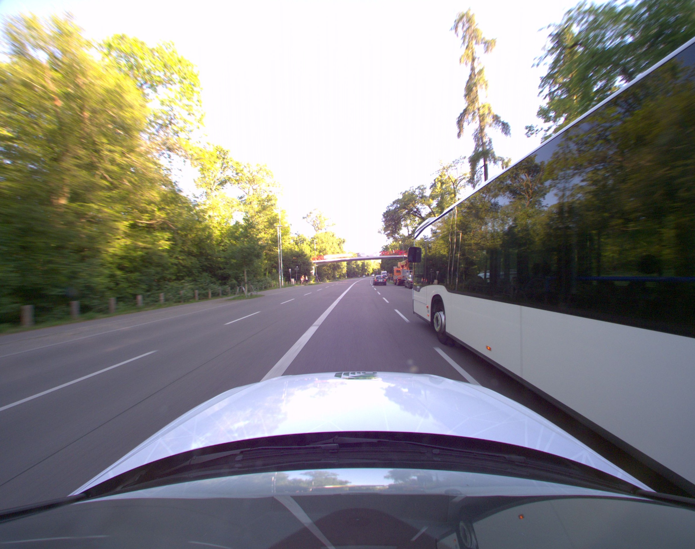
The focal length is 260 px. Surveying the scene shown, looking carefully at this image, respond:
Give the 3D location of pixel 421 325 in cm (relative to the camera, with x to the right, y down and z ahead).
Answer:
(203, 152, 757)

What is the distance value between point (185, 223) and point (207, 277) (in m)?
8.04

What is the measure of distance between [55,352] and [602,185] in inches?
406

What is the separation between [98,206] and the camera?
1517cm

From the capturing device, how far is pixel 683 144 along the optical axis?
2.42 m

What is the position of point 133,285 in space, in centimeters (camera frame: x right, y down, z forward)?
(-1383, 78, 1639)

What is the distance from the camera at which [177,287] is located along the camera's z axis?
1870cm

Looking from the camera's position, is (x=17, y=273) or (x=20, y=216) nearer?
(x=17, y=273)

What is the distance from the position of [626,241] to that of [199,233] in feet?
77.3

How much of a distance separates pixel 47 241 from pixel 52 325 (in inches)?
127

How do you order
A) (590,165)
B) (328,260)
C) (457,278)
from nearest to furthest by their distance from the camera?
(590,165) → (457,278) → (328,260)

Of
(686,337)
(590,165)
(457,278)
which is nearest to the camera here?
(686,337)

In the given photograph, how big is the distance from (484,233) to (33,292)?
17959mm

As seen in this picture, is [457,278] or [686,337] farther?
[457,278]

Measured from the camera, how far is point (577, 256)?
3112 millimetres

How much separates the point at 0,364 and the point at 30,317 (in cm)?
889

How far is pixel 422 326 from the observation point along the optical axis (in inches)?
295

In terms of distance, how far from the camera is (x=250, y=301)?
1632 centimetres

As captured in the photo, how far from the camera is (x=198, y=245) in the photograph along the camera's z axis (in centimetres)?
2492

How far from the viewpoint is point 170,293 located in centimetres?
1739

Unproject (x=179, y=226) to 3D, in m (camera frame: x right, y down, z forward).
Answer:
(-12.58, -3.33, 18.95)

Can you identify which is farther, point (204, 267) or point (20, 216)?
point (204, 267)

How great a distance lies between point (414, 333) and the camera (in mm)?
6717
